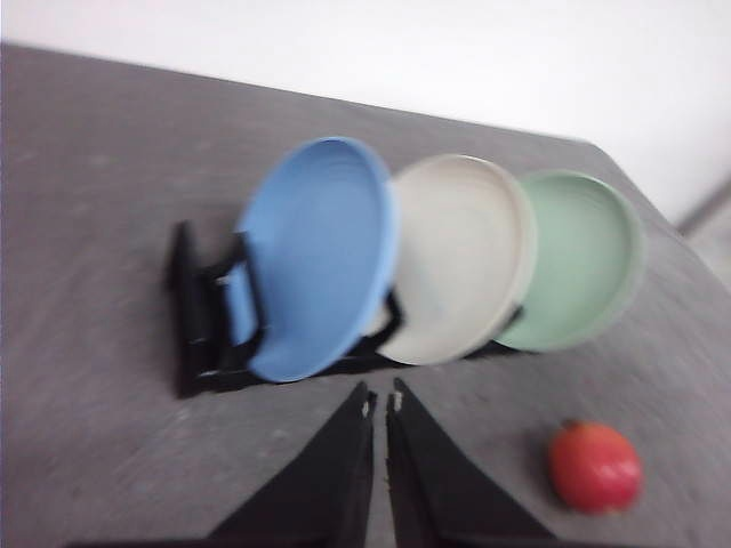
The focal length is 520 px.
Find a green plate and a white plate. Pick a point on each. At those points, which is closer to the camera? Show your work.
Green plate: pixel (589, 233), depth ≈ 56.2 cm
White plate: pixel (468, 225), depth ≈ 50.0 cm
Compare the depths: 50.0 < 56.2
Closer to the camera: white plate
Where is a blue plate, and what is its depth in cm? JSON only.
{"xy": [318, 222], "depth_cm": 46.0}
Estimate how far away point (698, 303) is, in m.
0.848
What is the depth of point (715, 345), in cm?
78.3
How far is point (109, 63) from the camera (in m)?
0.663
